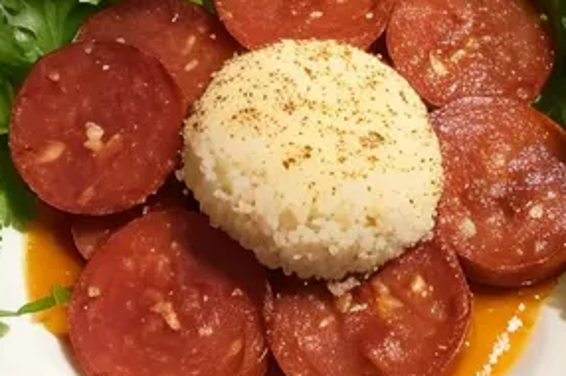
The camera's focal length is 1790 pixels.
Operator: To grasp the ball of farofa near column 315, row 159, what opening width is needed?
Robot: approx. 6.9 cm
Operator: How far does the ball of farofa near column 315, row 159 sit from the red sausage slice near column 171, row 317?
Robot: approx. 5.6 cm
